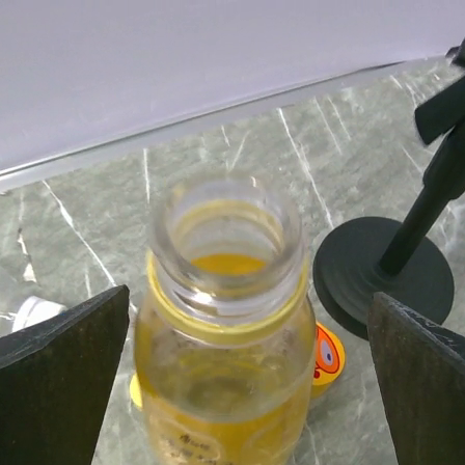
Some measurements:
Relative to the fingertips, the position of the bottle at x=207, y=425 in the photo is lower.
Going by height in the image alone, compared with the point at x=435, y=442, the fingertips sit higher.
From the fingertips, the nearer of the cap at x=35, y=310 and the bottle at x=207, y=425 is the bottle.
